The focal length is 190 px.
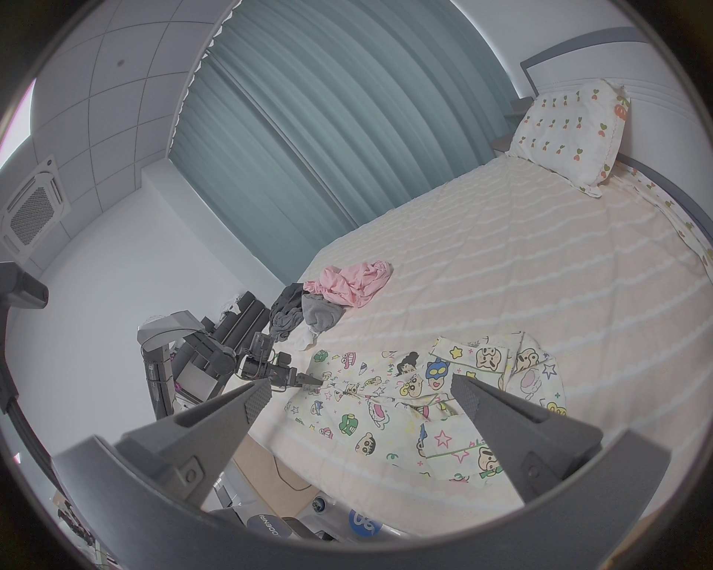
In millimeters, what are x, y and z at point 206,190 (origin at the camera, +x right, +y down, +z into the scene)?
(-2011, -1269, 2015)

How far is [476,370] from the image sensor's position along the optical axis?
0.870 ft

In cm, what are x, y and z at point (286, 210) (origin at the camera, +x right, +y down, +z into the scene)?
(-74.1, -79.8, 190.8)

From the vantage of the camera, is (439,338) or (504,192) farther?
(504,192)

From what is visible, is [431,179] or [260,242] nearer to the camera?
[431,179]

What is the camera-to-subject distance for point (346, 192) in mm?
1612

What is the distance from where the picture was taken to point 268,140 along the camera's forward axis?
4.588 ft

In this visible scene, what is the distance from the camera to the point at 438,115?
0.995 metres

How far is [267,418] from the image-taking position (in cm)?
51.8

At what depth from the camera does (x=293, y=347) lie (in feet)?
2.487

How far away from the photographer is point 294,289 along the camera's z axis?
42.85 inches

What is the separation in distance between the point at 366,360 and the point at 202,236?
2.760m

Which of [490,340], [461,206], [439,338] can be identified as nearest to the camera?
[490,340]

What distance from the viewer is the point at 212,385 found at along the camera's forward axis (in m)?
1.931

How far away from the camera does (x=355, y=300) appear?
0.668 meters

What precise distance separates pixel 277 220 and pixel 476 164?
6.613ft

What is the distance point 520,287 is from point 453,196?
0.689 m

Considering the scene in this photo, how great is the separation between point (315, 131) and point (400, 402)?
1.810m

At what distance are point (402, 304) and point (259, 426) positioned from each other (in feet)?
2.022

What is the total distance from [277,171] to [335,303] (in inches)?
64.10

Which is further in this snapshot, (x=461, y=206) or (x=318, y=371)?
(x=461, y=206)

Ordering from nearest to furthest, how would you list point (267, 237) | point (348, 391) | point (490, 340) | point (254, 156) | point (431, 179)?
point (490, 340)
point (348, 391)
point (431, 179)
point (254, 156)
point (267, 237)

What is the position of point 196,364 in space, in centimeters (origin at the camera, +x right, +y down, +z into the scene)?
(-188.1, 93.4, 175.3)
